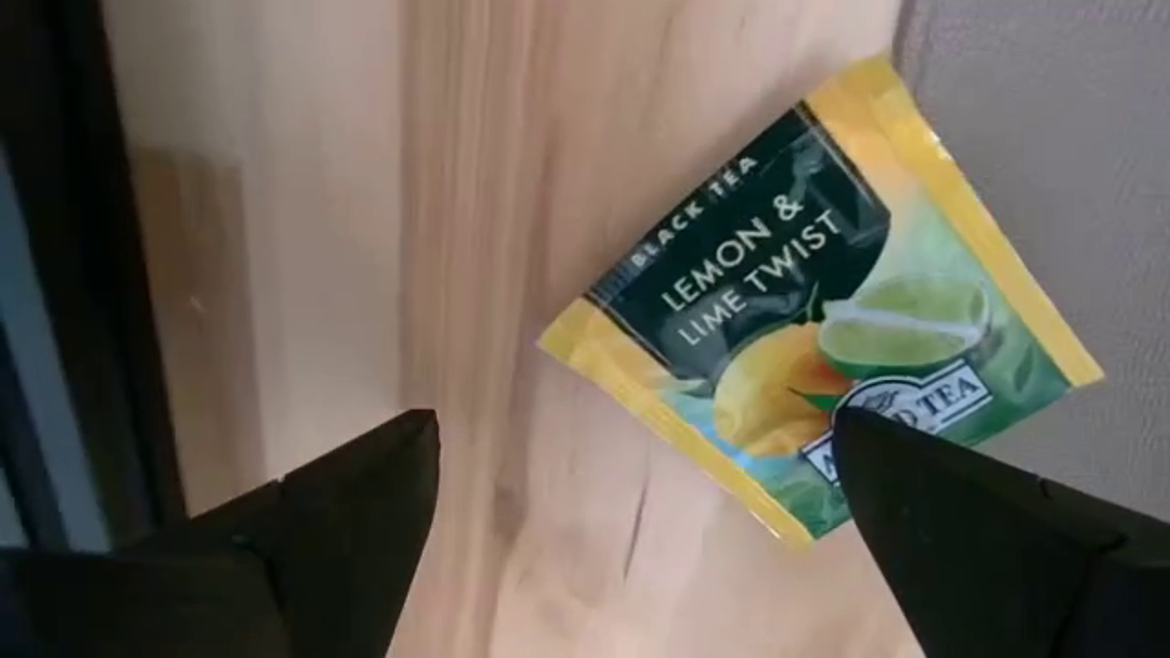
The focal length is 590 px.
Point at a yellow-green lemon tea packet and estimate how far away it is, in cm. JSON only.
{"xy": [823, 311], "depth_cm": 9.2}
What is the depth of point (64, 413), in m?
0.091
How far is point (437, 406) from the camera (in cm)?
10.8
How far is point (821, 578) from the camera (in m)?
0.132
